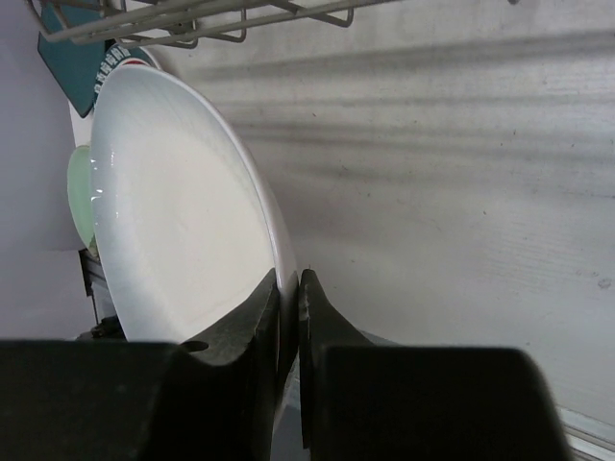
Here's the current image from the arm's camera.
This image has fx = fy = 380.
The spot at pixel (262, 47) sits 0.363 m from the camera.
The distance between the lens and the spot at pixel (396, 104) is 0.297 m.
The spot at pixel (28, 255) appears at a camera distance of 0.661 m.
